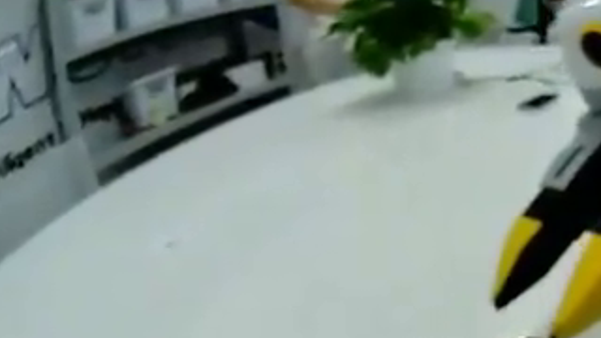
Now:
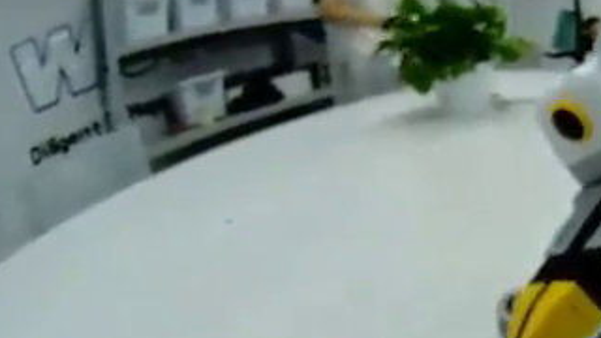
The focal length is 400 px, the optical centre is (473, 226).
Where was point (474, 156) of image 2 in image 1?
[439, 144]
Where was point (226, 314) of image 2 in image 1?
out of view
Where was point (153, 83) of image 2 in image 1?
[103, 87]
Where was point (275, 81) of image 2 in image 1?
[228, 73]
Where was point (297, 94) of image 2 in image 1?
[252, 85]
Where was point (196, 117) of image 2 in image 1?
[149, 118]
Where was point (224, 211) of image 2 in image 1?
[166, 228]
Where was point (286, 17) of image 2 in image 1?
[237, 6]
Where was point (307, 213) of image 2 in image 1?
[253, 226]
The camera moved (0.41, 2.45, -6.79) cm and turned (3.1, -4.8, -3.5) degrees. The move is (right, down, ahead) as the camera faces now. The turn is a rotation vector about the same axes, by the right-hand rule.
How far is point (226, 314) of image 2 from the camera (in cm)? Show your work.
Same point in image 1: out of view, so can't triangulate
Depth by eye ~ 28.8 cm
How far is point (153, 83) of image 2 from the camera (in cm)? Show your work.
Same point in image 1: (103, 87)
Lens distortion: too large to triangulate
Depth by eye ~ 175.2 cm
